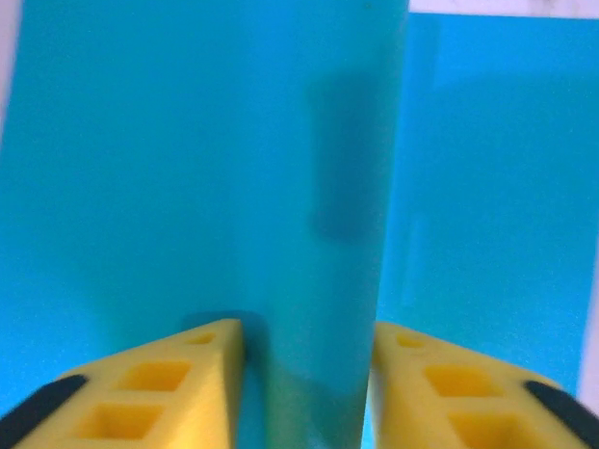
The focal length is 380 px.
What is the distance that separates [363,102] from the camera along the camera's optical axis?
71 mm

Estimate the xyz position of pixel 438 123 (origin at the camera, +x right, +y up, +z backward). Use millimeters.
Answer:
(34, 25, -91)

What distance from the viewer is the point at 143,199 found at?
0.290 ft

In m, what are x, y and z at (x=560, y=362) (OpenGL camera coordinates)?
(0.074, -0.039, -0.105)

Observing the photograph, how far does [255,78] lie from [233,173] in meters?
0.02

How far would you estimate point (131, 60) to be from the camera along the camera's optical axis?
0.08 m

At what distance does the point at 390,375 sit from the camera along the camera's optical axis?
0.07 m

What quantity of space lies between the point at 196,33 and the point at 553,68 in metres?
0.09

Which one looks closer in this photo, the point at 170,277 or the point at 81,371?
the point at 81,371

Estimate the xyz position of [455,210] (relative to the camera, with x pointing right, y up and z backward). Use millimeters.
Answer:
(39, 4, -95)

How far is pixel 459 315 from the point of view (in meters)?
0.10

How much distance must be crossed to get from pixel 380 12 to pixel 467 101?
0.04 metres

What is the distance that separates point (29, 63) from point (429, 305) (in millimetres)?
110

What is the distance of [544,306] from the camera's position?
0.333 ft

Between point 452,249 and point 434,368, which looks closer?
point 434,368

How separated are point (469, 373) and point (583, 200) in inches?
2.44

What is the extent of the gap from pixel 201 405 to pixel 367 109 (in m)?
0.06

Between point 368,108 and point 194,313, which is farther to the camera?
point 194,313

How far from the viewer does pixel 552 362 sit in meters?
0.10

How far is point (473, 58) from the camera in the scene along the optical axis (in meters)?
0.09

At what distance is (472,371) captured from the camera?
0.07 meters
